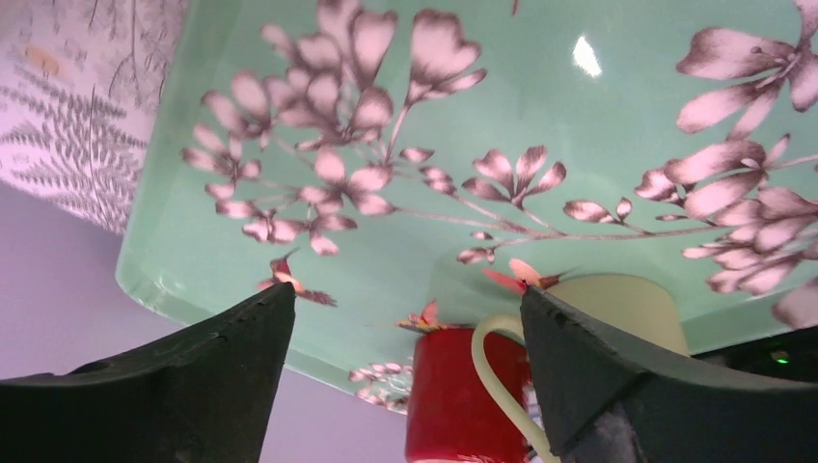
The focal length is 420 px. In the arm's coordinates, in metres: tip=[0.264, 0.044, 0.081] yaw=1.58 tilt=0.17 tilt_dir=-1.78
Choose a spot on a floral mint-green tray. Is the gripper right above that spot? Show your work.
Floral mint-green tray: at (407, 147)
Going straight down, the gripper lands at: (430, 172)
Offset right in the image: about -0.011 m
Offset up in the image: about 0.013 m
Image right, in the arm's axes = (cos(yaw), sin(yaw)) = (cos(1.58), sin(1.58)) = (-0.009, 1.000)
Image up, in the arm's axes = (-sin(yaw), cos(yaw)) = (-1.000, -0.009)
Move = offset right * image right + offset up * image up = -0.011 * (-0.009, 1.000) + 0.013 * (-1.000, -0.009) = (-0.013, -0.011) m
Target = tip + move = (0.264, 0.044) + (-0.013, -0.011) = (0.251, 0.033) m
Length of the move = sqrt((-0.013)^2 + (-0.011)^2) = 0.017 m
Lined up (within 0.02 m)? 0.017 < 0.02, so yes
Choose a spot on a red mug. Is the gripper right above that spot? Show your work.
Red mug: at (461, 429)
Going straight down, the gripper lands at: (430, 172)
Offset right in the image: about 0.035 m
Offset up in the image: about -0.148 m
Image right, in the arm's axes = (cos(yaw), sin(yaw)) = (cos(1.58), sin(1.58)) = (-0.009, 1.000)
Image up, in the arm's axes = (-sin(yaw), cos(yaw)) = (-1.000, -0.009)
Move = offset right * image right + offset up * image up = 0.035 * (-0.009, 1.000) + (-0.148) * (-1.000, -0.009) = (0.148, 0.036) m
Target = tip + move = (0.264, 0.044) + (0.148, 0.036) = (0.412, 0.080) m
Length of the move = sqrt(0.148^2 + 0.036^2) = 0.152 m
Lined up (within 0.02 m)? 0.152 >= 0.02, so no
